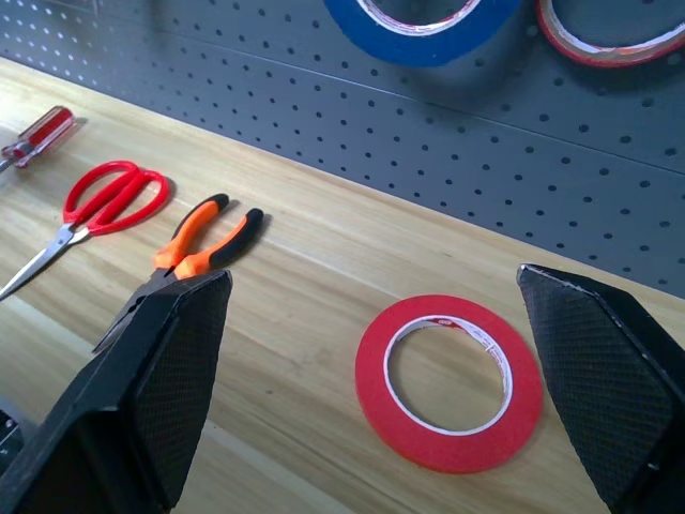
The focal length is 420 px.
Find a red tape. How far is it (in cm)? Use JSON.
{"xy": [486, 447], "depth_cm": 24.6}
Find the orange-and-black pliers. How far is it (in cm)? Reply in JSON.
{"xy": [174, 265], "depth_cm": 32.1}
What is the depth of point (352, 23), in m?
0.262
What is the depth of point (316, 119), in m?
0.388
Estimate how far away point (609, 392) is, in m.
0.069
